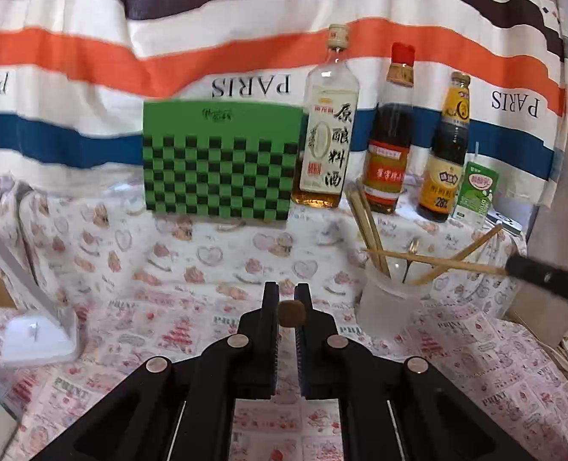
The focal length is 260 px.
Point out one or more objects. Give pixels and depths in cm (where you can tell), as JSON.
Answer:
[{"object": "white desk lamp", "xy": [37, 335]}, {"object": "small fork", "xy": [411, 250]}, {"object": "frosted plastic cup", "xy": [391, 309], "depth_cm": 30.4}, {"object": "green checkered box", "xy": [220, 164], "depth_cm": 26.7}, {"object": "green drink carton", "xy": [476, 190], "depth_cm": 36.2}, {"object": "wooden chopstick", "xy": [292, 313], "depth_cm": 9.4}]

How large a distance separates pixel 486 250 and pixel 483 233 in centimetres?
4.7

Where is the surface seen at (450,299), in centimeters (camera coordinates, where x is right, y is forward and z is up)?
(32.0, 41.9, -13.6)

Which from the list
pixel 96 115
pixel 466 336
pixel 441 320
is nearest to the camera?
pixel 96 115

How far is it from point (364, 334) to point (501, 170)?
1.245ft

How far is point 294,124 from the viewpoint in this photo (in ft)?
0.830

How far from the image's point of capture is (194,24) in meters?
0.239

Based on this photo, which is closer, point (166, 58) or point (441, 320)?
point (166, 58)

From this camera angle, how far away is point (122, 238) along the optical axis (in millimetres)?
318

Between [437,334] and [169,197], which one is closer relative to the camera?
[169,197]

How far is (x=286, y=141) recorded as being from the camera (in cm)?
26.1

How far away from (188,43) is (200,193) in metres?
0.200

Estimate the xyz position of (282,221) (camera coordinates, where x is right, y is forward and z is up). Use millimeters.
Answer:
(-2, 328, 11)

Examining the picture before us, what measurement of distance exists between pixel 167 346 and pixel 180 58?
0.365 meters

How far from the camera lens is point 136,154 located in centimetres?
32.5

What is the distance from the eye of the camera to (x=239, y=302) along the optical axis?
376mm

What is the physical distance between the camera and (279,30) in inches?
11.41

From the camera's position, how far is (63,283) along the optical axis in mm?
333
